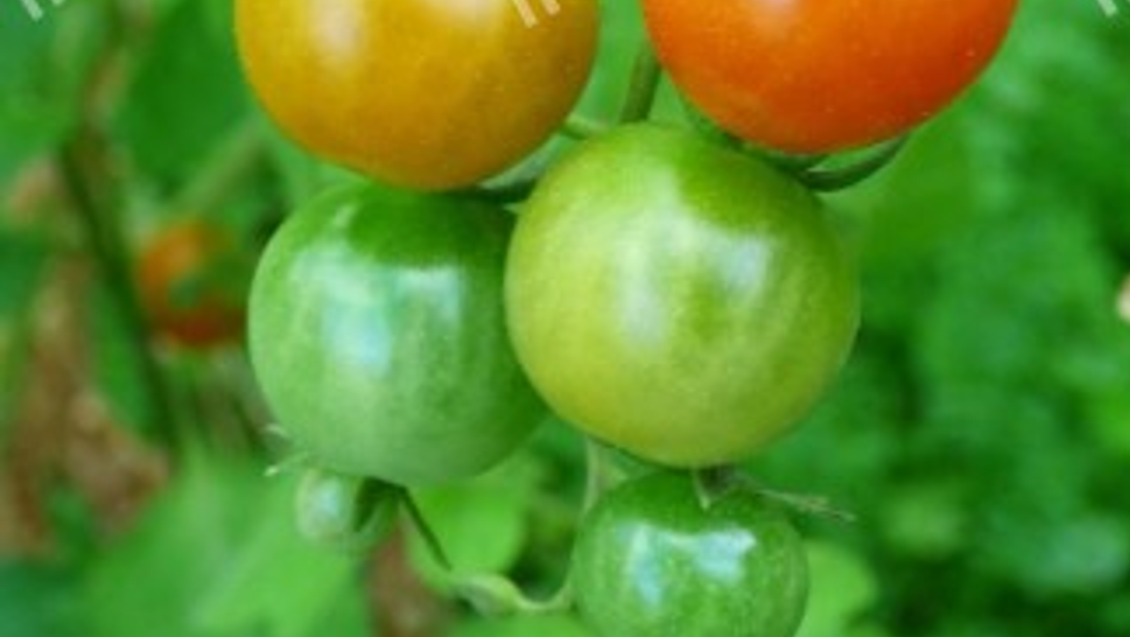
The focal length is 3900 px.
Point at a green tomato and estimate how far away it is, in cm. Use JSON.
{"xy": [676, 295], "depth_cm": 27.6}
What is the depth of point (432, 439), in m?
0.293
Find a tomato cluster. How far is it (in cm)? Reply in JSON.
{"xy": [634, 218], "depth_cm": 27.8}
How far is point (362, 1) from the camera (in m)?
0.288
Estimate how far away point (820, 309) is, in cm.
28.4
